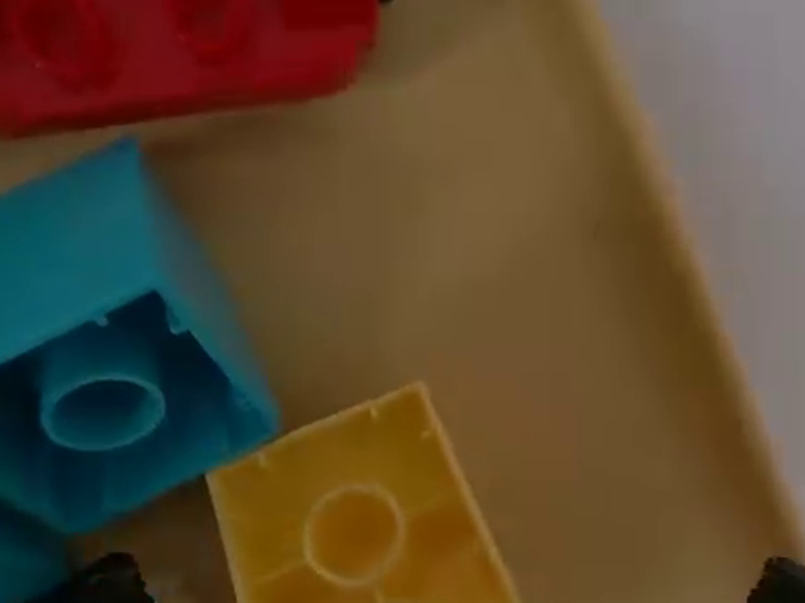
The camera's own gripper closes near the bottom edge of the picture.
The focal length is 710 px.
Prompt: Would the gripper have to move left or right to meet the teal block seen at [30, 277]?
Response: Going by the photo, left.

